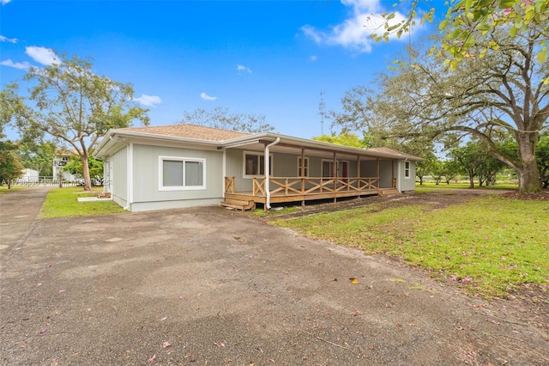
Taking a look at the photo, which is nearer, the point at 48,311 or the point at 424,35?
the point at 48,311

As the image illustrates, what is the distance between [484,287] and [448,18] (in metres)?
3.13

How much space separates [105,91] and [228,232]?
20.8 metres

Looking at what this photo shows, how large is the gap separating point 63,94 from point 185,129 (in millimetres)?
14746

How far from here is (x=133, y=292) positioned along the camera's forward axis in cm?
295

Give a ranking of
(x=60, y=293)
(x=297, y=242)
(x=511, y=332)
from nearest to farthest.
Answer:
(x=511, y=332) < (x=60, y=293) < (x=297, y=242)

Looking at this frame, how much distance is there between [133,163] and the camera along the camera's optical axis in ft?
28.3

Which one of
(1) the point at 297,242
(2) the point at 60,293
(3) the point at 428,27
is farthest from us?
(3) the point at 428,27

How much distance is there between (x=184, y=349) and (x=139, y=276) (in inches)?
72.8

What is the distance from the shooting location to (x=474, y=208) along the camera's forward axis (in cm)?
975

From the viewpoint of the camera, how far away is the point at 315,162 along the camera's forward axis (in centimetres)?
1486

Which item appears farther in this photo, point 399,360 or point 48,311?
point 48,311

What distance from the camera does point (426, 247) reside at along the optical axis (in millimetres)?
4797

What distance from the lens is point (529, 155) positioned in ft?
42.9

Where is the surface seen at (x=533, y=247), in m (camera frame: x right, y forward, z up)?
(4.76, 4.61, -1.19)

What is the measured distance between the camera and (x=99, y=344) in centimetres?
201

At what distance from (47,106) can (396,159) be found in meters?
26.0

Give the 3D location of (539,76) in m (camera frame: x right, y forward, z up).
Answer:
(12.13, 11.48, 4.89)

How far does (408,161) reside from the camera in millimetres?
18016

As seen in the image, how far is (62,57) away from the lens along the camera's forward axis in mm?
18828

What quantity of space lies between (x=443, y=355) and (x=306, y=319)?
1116 millimetres

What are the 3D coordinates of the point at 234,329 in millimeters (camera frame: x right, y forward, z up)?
(-359, 2252, -1315)
